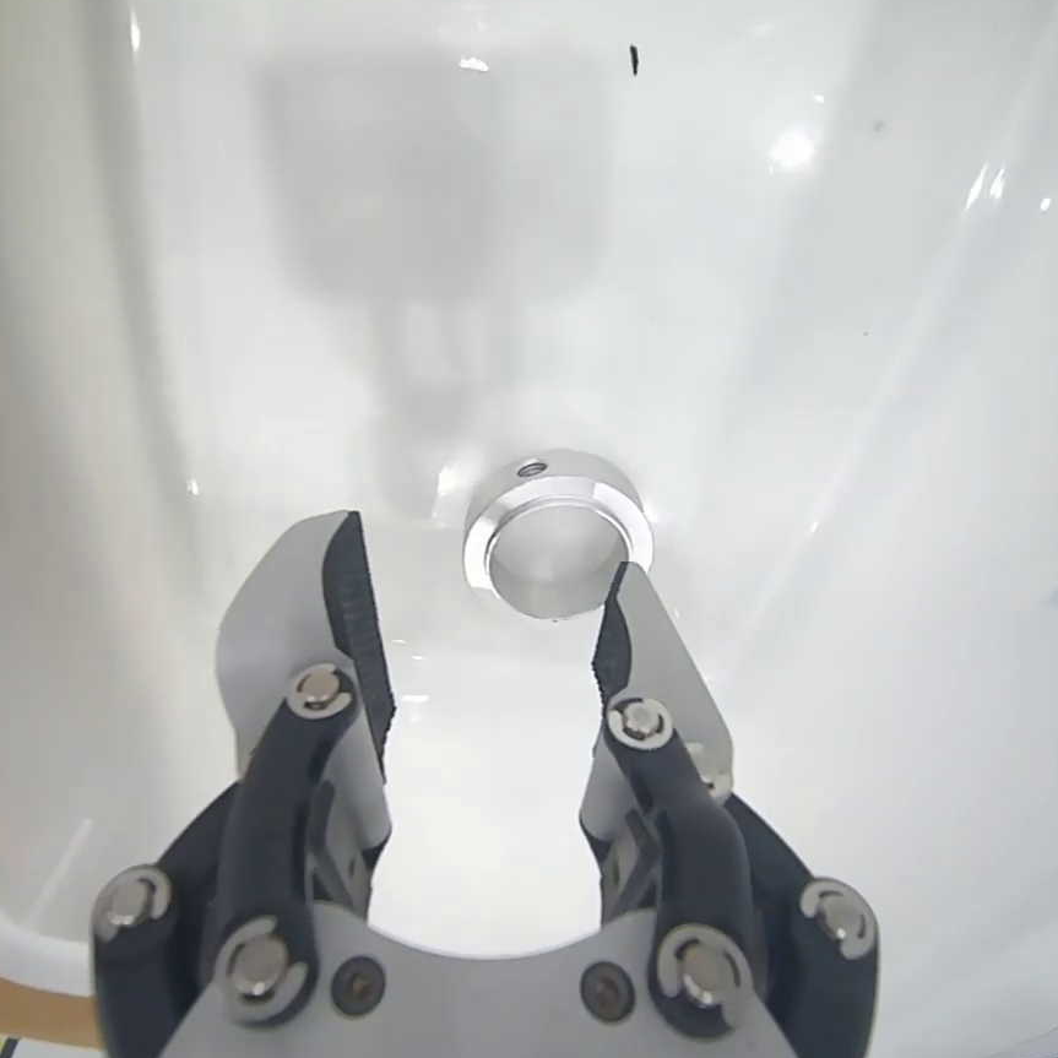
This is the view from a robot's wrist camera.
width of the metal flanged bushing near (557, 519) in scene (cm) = 4.8
